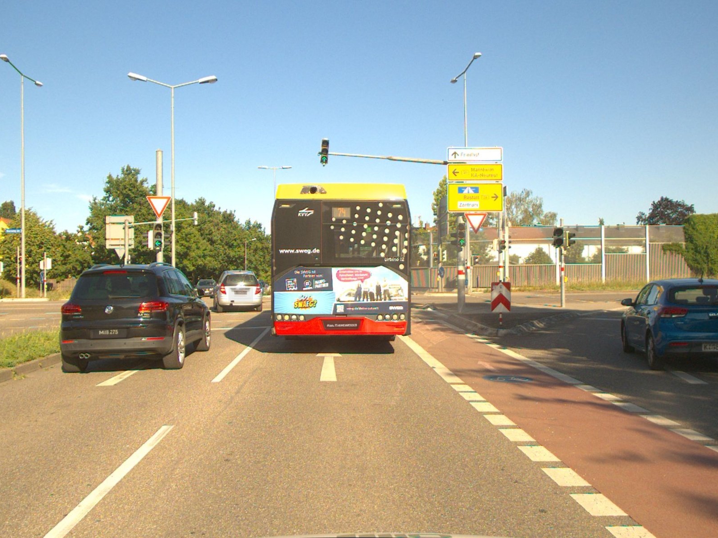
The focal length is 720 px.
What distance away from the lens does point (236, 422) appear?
737 centimetres

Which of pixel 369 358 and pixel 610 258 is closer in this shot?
pixel 369 358

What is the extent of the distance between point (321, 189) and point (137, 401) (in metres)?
5.36

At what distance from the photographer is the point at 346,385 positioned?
9.80m

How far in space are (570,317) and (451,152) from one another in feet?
23.3

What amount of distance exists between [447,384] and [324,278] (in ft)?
11.7

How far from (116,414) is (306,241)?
5424 millimetres

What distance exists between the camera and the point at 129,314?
10785 millimetres

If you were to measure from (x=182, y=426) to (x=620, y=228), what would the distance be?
59312 millimetres

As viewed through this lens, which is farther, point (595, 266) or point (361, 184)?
point (595, 266)

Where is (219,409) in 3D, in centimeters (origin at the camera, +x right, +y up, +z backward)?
(-157, -150, -812)

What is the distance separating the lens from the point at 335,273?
12996 mm

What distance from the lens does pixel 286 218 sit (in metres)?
12.7

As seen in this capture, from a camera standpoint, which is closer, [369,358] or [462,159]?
[369,358]

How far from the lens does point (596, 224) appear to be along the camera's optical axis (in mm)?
61076

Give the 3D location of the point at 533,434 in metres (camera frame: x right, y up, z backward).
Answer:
(1.69, -1.52, -7.02)

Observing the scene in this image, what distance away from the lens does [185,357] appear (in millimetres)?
12324

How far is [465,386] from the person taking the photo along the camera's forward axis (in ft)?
32.2

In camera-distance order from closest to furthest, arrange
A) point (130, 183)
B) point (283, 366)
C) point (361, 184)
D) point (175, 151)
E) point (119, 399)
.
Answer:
point (119, 399)
point (283, 366)
point (361, 184)
point (175, 151)
point (130, 183)

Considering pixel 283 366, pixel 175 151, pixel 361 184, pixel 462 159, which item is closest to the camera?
pixel 283 366

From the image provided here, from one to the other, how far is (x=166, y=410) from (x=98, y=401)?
1166 mm

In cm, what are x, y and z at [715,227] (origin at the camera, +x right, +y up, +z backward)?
(3033, 335, -6166)

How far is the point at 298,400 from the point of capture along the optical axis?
8.77 meters
